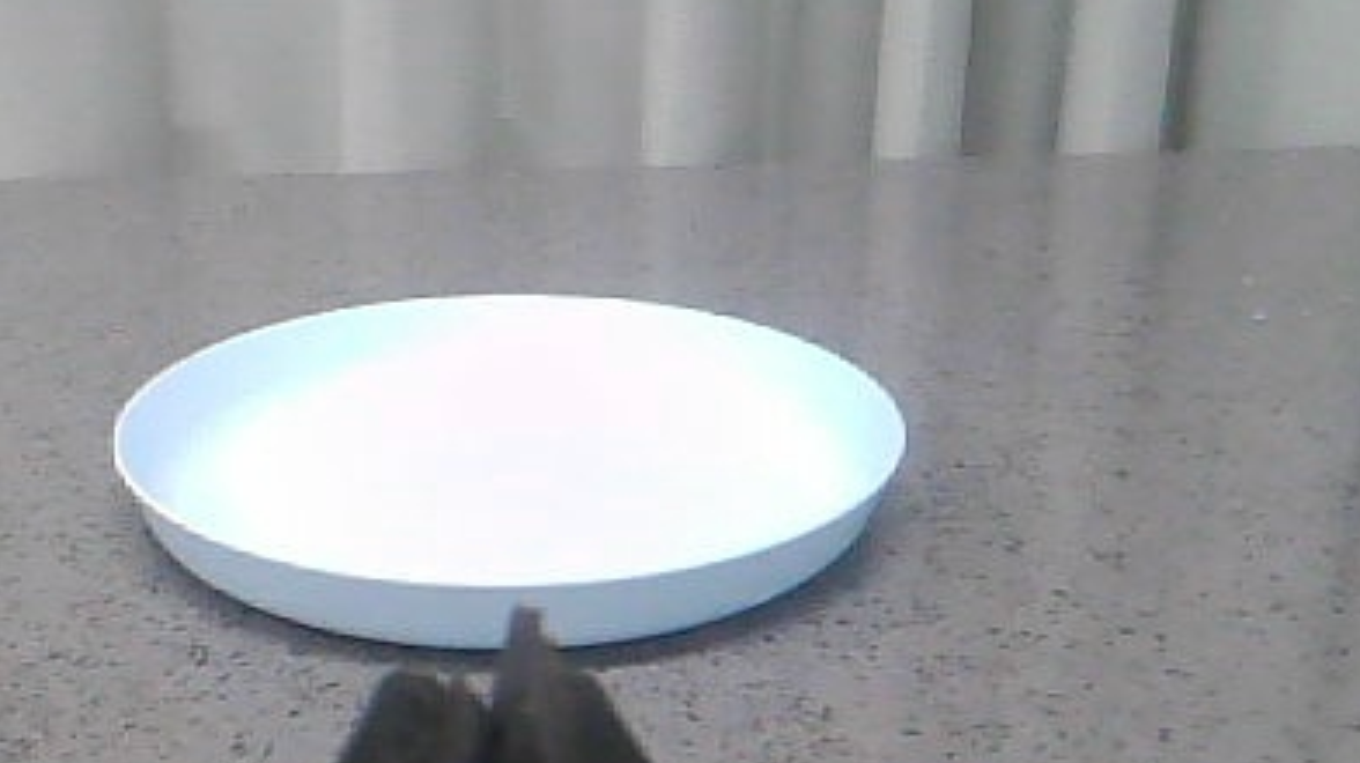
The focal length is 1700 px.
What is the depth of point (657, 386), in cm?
46.5
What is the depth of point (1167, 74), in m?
0.769
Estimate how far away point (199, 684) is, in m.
0.326
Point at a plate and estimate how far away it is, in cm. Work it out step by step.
Pixel: (397, 473)
Opposite edges: (119, 471), (893, 471)
Apparent span = 893 - 119 = 774 px
Real span: about 17.4 cm
Distance from the camera = focal length * real span / apparent span = 1700 * 17.4 / 774 = 38.2 cm
